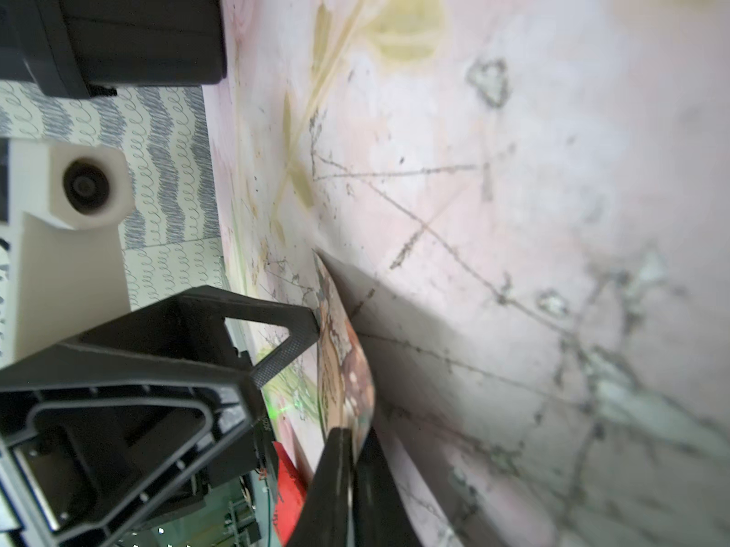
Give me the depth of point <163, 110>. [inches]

15.7 in

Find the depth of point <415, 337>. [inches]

3.3 in

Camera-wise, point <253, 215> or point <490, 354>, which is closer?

Point <490, 354>

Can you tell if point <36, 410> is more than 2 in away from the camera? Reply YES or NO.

YES

